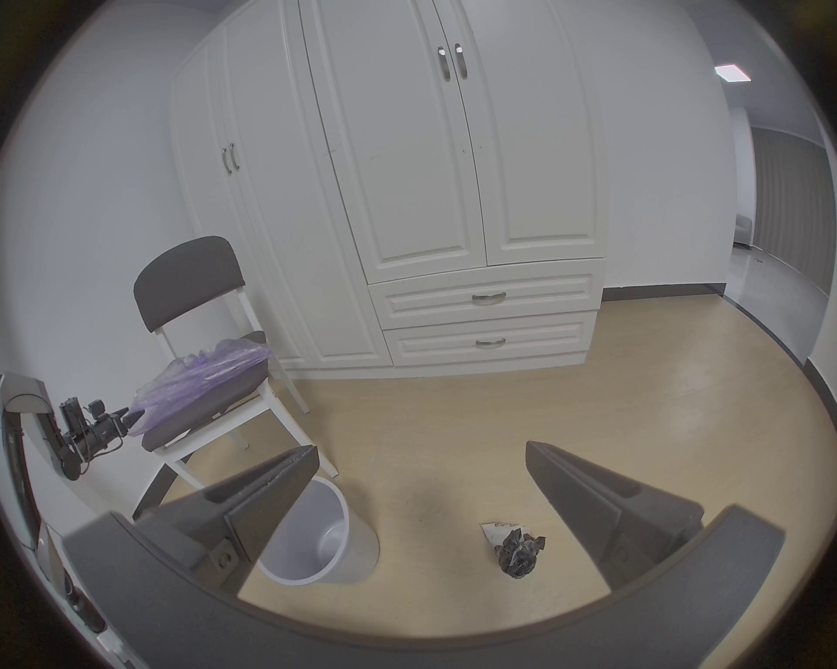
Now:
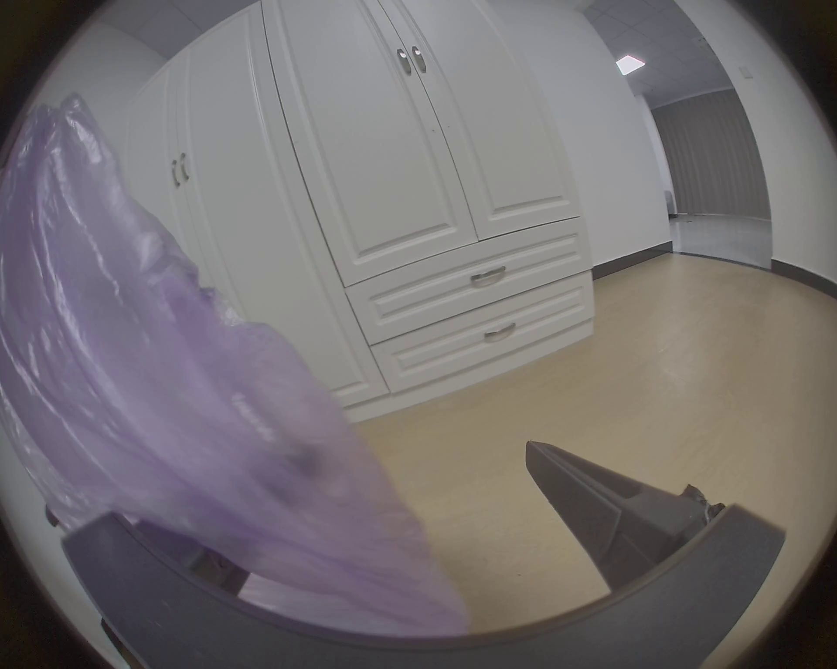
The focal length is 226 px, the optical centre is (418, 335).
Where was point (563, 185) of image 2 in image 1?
[593, 223]
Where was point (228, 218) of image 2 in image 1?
[275, 210]
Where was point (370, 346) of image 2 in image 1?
[383, 330]
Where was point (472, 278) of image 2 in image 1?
[474, 297]
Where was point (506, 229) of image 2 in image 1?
[516, 259]
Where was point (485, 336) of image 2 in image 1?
[477, 343]
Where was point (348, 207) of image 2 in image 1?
[375, 219]
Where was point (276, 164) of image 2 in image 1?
[315, 169]
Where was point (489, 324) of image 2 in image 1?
[482, 335]
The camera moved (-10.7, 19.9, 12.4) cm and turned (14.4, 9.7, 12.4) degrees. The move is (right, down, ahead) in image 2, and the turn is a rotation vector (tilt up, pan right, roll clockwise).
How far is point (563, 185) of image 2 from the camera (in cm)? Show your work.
In image 1: (593, 223)
Lens distortion: too large to triangulate
Estimated depth ≈ 55.5 cm
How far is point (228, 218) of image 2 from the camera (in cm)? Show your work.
In image 1: (275, 210)
Lens distortion: too large to triangulate
Estimated depth ≈ 49.0 cm
